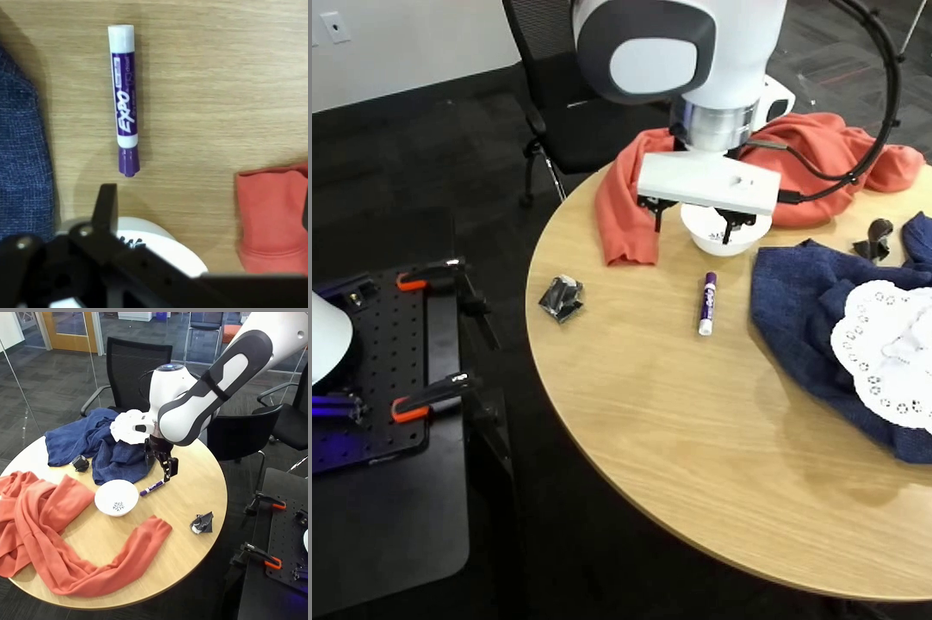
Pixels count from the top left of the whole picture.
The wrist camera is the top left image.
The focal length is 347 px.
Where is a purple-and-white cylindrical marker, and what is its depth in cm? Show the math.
Position in the image: (125, 99)
Edge pixels: (120, 24), (129, 177)
Size in the image = √((129 − 120)² + (177 − 24)²) = 153 px
True size ≈ 12.0 cm
Distance from the camera = focal length × true size / size in the image = 347 × 12.0 / 153 = 27.2 cm
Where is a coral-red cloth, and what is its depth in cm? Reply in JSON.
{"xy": [281, 212], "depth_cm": 30.8}
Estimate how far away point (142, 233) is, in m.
0.256
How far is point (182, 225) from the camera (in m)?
0.331
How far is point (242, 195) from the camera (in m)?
0.309
